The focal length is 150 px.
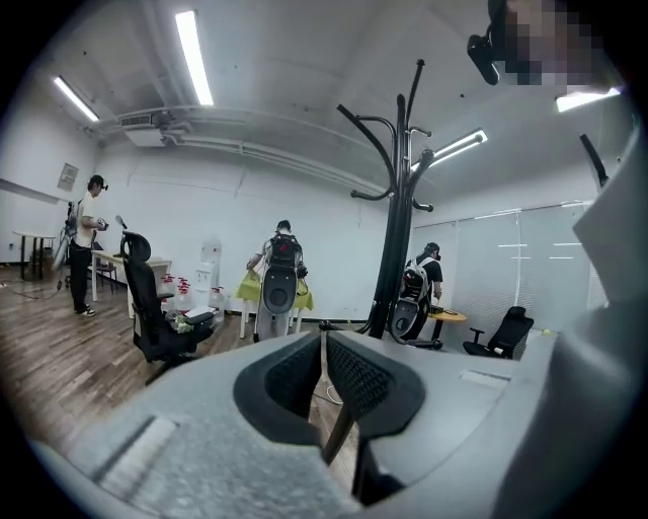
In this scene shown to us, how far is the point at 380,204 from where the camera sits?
11.336ft

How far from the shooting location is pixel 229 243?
7.912 feet

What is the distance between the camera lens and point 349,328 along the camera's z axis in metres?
2.842

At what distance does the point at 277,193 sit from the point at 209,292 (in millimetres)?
2110

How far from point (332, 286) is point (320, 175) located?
2142 mm

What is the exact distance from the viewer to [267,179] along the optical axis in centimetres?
263.9

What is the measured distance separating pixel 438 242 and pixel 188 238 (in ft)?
15.858

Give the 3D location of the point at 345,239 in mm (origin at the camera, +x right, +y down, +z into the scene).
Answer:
(444, -354, 3149)

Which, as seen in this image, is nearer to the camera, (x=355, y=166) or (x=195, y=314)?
(x=195, y=314)

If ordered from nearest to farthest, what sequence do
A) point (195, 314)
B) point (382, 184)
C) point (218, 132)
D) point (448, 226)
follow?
point (195, 314) → point (218, 132) → point (448, 226) → point (382, 184)

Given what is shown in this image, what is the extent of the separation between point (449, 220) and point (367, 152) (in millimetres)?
2191

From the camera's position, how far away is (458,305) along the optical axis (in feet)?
6.990

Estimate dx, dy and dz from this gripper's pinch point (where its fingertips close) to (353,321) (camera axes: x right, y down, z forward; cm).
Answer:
(63.7, 137.7, 306.1)

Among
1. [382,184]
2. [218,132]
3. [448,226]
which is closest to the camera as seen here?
[218,132]

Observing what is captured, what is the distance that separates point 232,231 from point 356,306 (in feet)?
9.464

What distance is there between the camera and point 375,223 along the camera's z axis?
3394mm

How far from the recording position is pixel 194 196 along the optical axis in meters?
2.195

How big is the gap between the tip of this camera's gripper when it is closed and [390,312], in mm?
257

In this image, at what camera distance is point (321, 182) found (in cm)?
298.7

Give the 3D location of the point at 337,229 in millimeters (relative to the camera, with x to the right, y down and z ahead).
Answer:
(271, -556, 3093)

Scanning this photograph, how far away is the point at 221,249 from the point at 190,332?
5.943ft

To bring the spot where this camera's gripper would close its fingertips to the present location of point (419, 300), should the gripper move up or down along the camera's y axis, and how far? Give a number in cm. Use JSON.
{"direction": "down", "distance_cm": 44.8}

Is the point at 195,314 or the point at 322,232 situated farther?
the point at 322,232

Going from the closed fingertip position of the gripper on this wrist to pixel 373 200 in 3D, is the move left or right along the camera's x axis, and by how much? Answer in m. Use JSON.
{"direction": "right", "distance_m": 0.124}

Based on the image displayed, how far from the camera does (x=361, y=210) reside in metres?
3.289

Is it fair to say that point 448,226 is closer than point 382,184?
Yes

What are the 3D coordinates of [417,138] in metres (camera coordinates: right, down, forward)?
(1.809, -2.300, 2.253)
